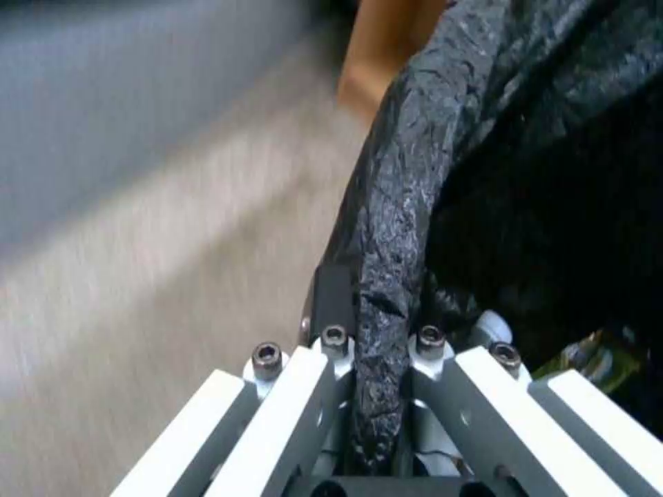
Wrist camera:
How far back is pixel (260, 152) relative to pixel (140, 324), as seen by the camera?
223 millimetres farther.
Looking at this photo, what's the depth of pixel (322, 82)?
It's 834 millimetres away.
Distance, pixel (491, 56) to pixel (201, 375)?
Close to 405 millimetres.
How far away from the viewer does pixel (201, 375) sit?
Looks like 420 millimetres.
